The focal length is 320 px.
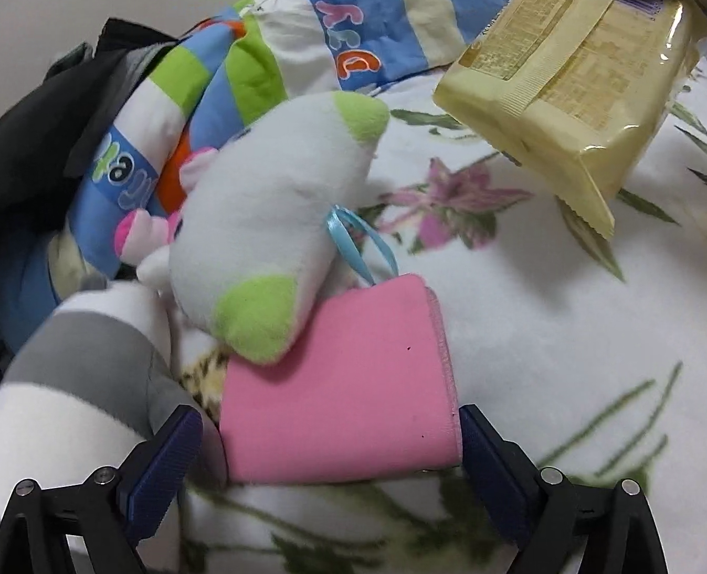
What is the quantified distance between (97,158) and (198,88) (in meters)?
0.113

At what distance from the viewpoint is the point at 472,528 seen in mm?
75

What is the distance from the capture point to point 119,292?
152 mm

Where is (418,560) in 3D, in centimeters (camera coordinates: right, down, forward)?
(2.3, 8.5, 7.4)

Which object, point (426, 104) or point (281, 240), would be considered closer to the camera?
point (281, 240)

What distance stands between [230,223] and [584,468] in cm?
14.9

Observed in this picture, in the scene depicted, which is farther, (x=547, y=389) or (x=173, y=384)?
(x=173, y=384)

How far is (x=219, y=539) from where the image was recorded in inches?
3.83

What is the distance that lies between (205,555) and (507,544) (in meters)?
0.122

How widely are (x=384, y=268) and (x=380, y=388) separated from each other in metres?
0.065

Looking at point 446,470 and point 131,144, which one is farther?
point 131,144

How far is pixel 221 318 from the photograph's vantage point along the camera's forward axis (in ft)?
0.365

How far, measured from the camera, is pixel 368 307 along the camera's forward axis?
0.388 ft

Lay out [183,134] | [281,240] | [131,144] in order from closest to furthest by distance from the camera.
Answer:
[281,240]
[131,144]
[183,134]

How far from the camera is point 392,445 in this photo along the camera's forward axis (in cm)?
9.0

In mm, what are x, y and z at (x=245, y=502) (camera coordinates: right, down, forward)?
(-43, 88, 106)

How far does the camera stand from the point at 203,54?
9.14 inches

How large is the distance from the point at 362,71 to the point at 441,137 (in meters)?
0.131

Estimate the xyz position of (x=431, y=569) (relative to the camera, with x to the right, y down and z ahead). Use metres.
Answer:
(0.027, 0.086, 0.070)

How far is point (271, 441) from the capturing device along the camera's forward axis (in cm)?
10.7

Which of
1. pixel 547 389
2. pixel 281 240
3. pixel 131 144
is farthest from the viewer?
pixel 131 144

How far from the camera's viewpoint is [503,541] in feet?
0.221

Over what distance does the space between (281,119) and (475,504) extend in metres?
0.166
